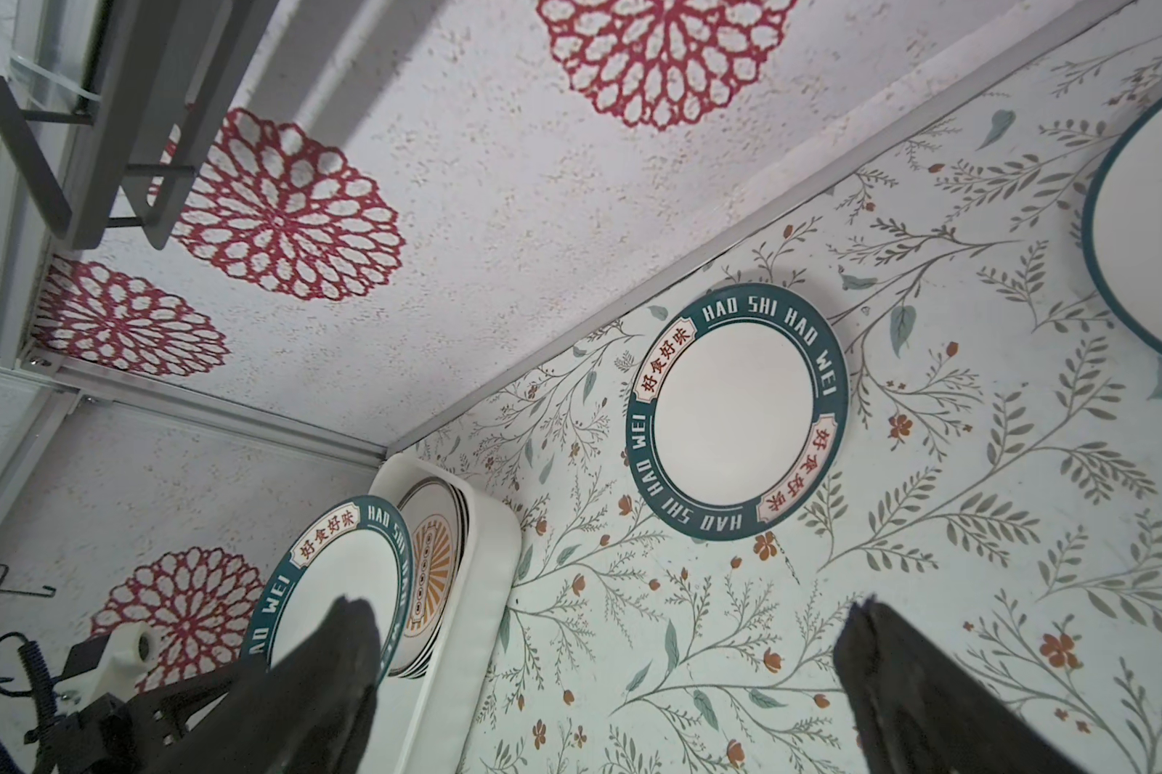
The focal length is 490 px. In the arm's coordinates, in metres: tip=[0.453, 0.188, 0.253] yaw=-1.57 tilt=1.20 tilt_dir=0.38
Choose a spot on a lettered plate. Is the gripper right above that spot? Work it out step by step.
Lettered plate: pixel (351, 557)
Spot straight below the gripper: (943, 667)
Gap right in the picture ≈ -0.396 m
Gap up in the picture ≈ 0.085 m
Picture right, in the arm's axes = (cos(yaw), sin(yaw)) = (cos(-1.57), sin(-1.57)) = (0.001, -1.000)
Picture up, in the arm's axes = (-sin(yaw), cos(yaw)) = (1.000, 0.001)
Move = gap right × picture right + gap up × picture up = -0.396 × (0.001, -1.000) + 0.085 × (1.000, 0.001) = (0.085, 0.396) m
Target = tip + move = (0.453, 0.188) + (0.085, 0.396) = (0.538, 0.584) m
Length of the move = √(0.085² + 0.396²) = 0.405 m
Lined up (within 0.02 m)? 0.405 ≥ 0.02, so no
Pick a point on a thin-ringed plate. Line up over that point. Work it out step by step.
Thin-ringed plate: pixel (738, 393)
Spot straight below the gripper: (943, 667)
Gap right in the picture ≈ -0.079 m
Gap up in the picture ≈ 0.166 m
Picture right, in the arm's axes = (cos(yaw), sin(yaw)) = (cos(-1.57), sin(-1.57)) = (0.001, -1.000)
Picture up, in the arm's axes = (-sin(yaw), cos(yaw)) = (1.000, 0.001)
Move = gap right × picture right + gap up × picture up = -0.079 × (0.001, -1.000) + 0.166 × (1.000, 0.001) = (0.166, 0.079) m
Target = tip + move = (0.453, 0.188) + (0.166, 0.079) = (0.619, 0.267) m
Length of the move = √(0.166² + 0.079²) = 0.184 m
Lined up before moving (within 0.02 m)? 0.184 ≥ 0.02, so no
